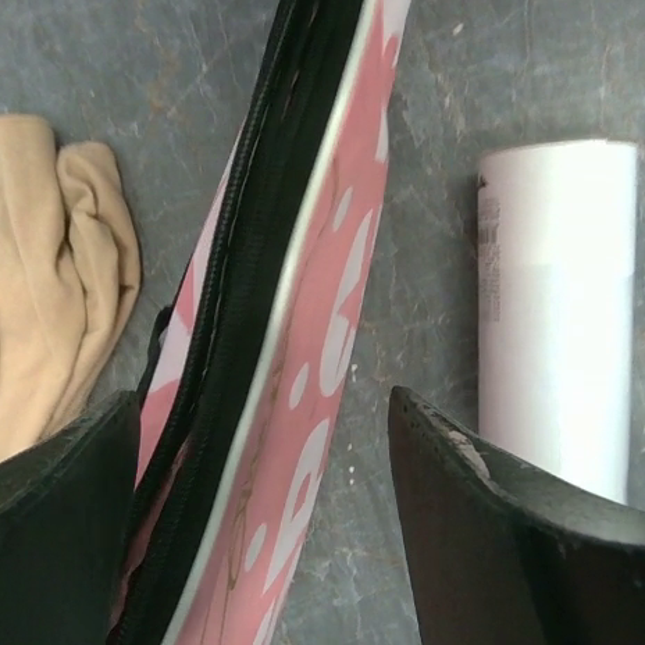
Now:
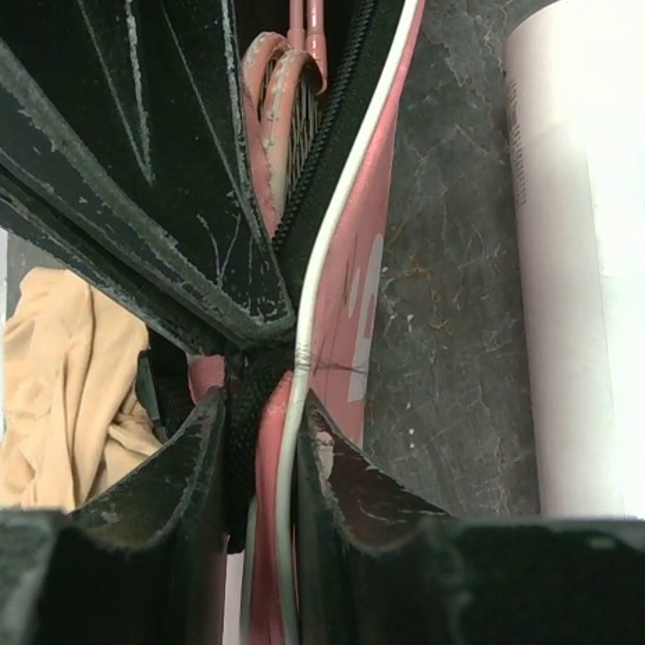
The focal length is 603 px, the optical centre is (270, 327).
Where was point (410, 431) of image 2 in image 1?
[350, 469]
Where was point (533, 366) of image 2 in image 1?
hidden
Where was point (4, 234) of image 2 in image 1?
out of view
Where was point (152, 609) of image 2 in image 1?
on the gripper
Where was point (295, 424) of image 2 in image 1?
moved
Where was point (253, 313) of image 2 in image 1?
moved
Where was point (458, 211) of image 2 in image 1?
[406, 274]
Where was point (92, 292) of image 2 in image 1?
out of view
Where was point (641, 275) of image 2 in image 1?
[591, 407]
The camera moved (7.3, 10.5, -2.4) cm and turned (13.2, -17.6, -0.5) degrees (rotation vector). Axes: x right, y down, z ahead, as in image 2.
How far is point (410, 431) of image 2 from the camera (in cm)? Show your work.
Match in image 1: (350, 469)
Lens distortion: small
Without the rotation = (350, 469) rotated by (-13.2, 17.6, 0.5) degrees = (570, 653)
Disparity in y = 653 - 431 = 222 px
Pixels from centre = 653 - 327 = 326 px
Depth = (focal length * move down - pixels from centre * move ahead) / disparity = (603 * 10.5 - 326 * (-2.4)) / 222 = (6331.5 - (-782.4)) / 222 = 7113.9 / 222 = 32.0 cm
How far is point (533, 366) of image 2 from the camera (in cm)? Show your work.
Match in image 1: hidden, so can't triangulate
Depth: about 24.1 cm
